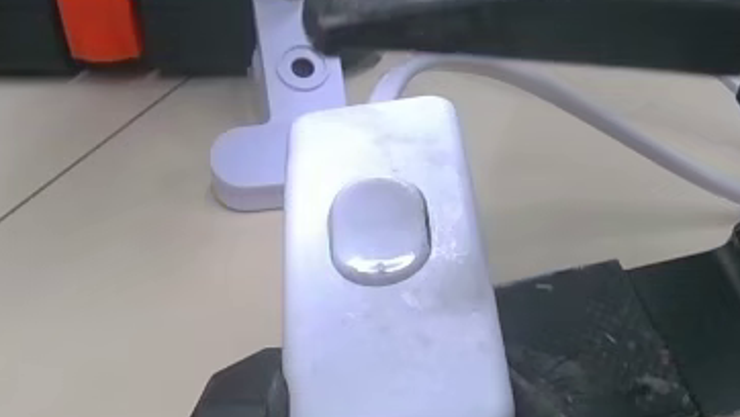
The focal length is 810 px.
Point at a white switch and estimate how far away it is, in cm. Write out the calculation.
Pixel: (377, 213)
Opposite edges: (330, 232), (428, 232)
Apparent size = 428 - 330 = 98 px
Physical size ≈ 1.1 cm
Distance = focal length × physical size / apparent size = 810 × 1.1 / 98 = 9.1 cm
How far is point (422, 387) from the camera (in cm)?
8.2
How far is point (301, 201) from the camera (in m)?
0.10
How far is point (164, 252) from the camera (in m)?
0.26
